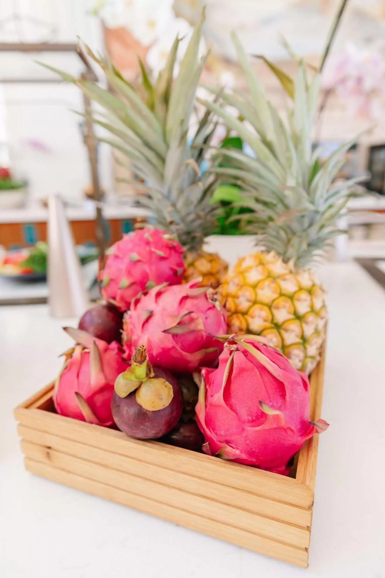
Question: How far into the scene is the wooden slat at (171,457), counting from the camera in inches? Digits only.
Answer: 14.4

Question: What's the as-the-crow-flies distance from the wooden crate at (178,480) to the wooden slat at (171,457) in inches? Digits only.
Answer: 0.8

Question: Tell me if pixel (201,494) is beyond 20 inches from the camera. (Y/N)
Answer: N.

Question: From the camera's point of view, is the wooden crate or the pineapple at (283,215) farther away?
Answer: pineapple

